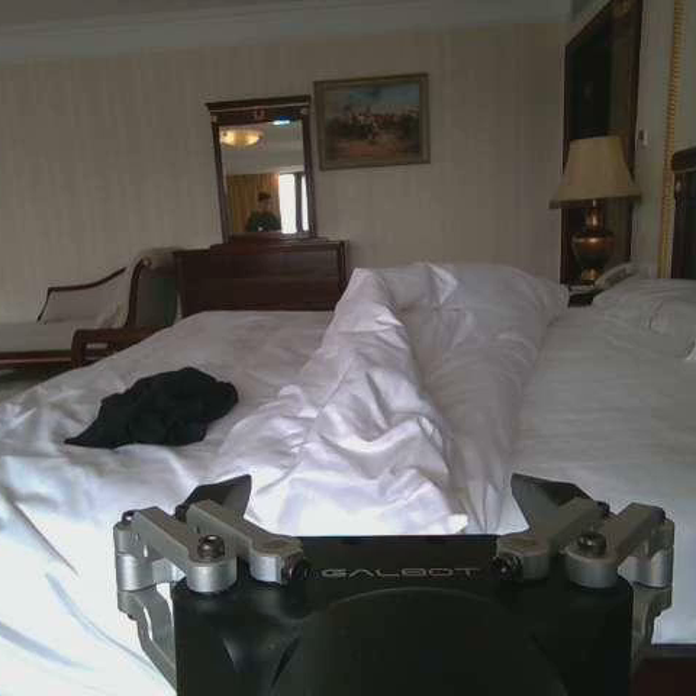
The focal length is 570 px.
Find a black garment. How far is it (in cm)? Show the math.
Position in the image: (170, 406)
Edge pixels: (89, 426), (237, 395)
Apparent size = sqrt((237 - 89)^2 + (426 - 395)^2) = 151 px
Physical size: about 27.5 cm
Depth = focal length * physical size / apparent size = 570 * 27.5 / 151 = 103.8 cm
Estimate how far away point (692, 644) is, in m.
0.750
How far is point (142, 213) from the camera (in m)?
4.255
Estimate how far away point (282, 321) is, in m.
2.095
